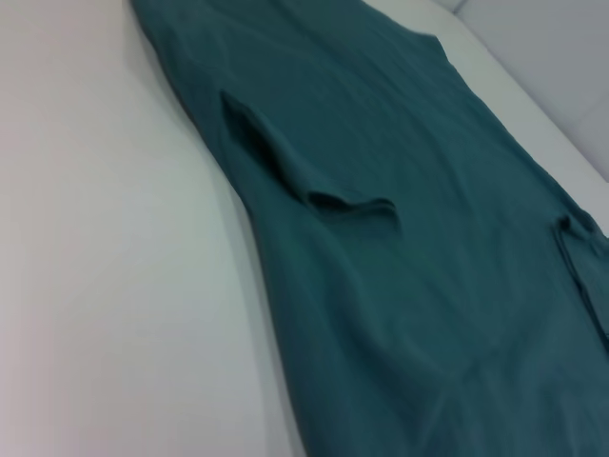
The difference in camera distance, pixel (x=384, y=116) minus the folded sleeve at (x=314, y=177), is 0.20 metres.
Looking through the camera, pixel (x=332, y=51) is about 0.56 metres away.
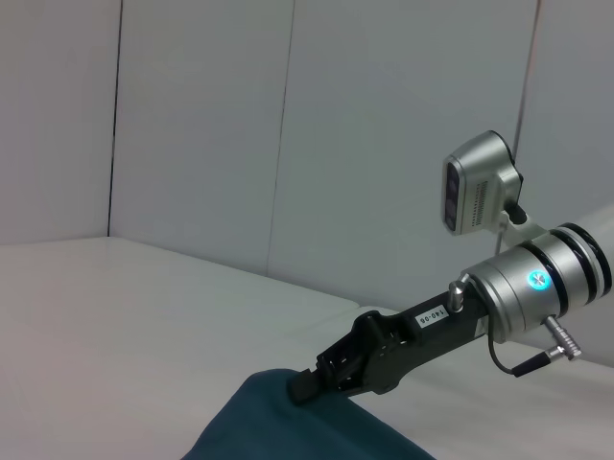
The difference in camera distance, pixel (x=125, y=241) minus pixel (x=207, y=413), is 0.68 metres.
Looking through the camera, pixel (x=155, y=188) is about 1.17 metres away.
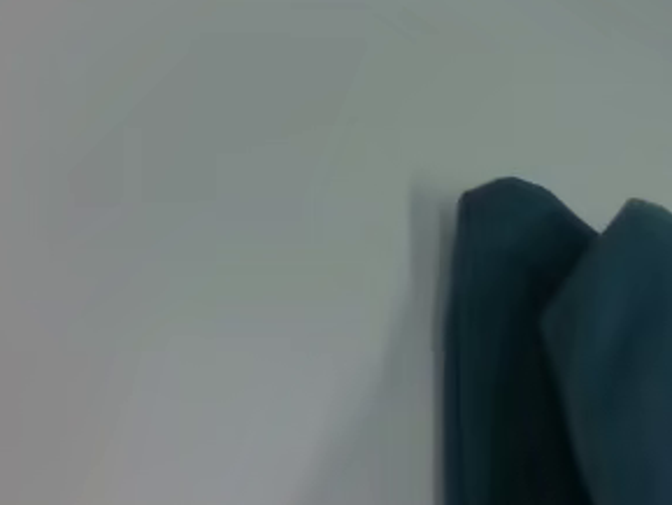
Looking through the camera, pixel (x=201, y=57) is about 0.36 metres away.
